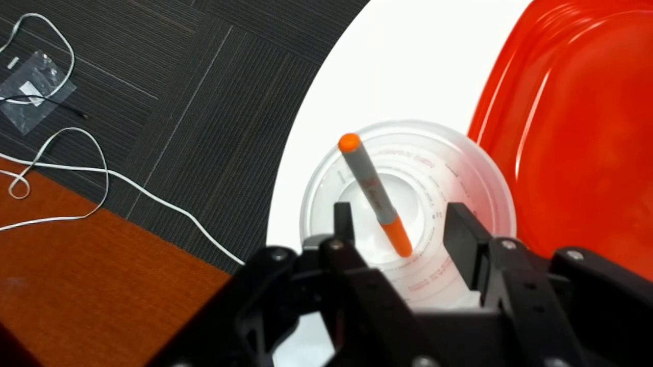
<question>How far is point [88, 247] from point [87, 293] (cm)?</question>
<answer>12.2 cm</answer>
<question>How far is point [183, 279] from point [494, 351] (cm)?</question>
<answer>103.6 cm</answer>
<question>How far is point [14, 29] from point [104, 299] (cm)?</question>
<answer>80.8 cm</answer>
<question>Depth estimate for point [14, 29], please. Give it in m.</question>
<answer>1.068 m</answer>
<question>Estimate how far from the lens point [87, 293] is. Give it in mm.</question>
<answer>1016 mm</answer>
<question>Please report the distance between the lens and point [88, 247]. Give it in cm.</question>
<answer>102.4 cm</answer>
